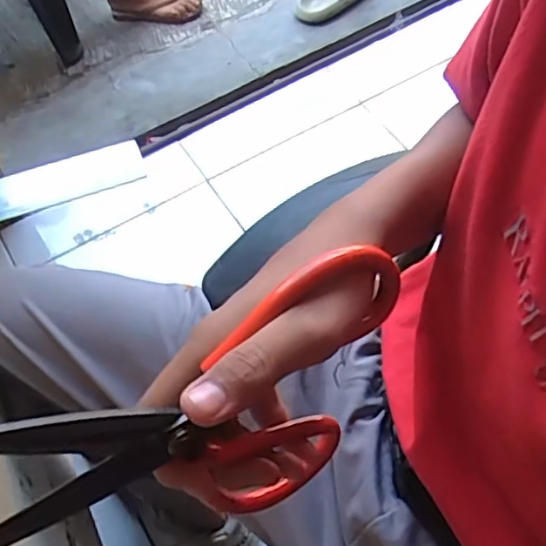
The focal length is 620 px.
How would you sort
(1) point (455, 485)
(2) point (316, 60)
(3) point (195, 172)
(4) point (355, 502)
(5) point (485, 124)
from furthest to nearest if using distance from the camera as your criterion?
1. (2) point (316, 60)
2. (3) point (195, 172)
3. (4) point (355, 502)
4. (1) point (455, 485)
5. (5) point (485, 124)

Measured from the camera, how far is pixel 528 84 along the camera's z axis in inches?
10.66

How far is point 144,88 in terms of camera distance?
1.391 meters

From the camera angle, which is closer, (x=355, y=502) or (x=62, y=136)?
(x=355, y=502)

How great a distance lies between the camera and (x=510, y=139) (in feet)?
0.940

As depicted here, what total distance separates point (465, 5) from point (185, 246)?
2.954ft

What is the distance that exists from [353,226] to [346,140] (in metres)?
1.105

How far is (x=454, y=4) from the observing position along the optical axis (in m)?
1.461

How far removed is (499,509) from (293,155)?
104.6cm

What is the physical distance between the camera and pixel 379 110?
4.465 feet

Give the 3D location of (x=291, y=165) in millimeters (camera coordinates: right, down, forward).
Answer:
(39, -233, 1315)

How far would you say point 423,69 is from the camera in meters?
1.368

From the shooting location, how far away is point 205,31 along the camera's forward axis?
4.819ft

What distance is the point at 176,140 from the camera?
1300 mm

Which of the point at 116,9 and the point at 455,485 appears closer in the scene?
the point at 455,485

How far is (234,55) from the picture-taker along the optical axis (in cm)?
141.8

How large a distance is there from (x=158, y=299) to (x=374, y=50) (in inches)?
41.67

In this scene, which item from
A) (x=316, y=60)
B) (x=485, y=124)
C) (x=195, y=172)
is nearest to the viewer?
(x=485, y=124)

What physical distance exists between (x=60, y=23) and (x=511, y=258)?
4.618 feet

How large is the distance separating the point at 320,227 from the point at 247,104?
111.2 centimetres

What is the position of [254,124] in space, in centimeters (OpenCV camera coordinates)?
(-4.0, -32.0, 131.7)

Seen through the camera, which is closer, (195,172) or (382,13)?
(195,172)

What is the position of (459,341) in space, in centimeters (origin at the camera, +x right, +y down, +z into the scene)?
(10.3, 3.7, 34.9)
